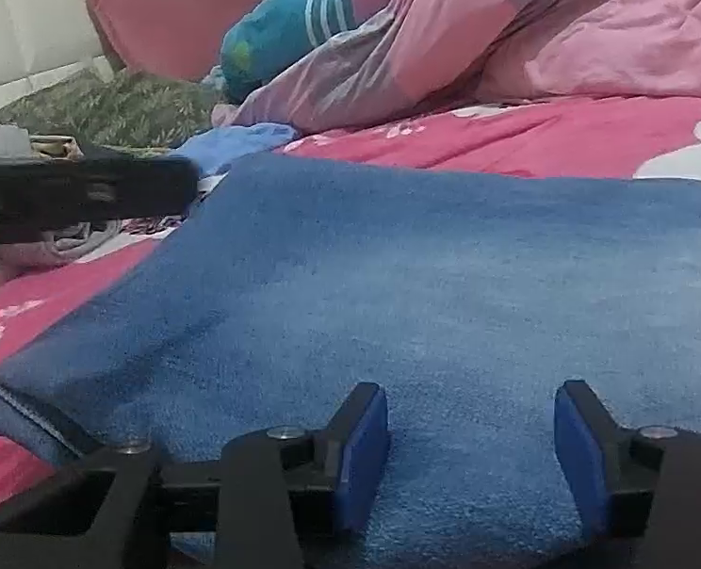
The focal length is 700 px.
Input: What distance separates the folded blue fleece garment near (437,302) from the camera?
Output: 19.4 centimeters
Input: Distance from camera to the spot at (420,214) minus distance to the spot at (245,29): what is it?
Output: -79.6 centimeters
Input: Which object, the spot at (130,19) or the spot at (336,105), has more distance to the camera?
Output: The spot at (130,19)
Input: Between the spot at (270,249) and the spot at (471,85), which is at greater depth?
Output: The spot at (471,85)
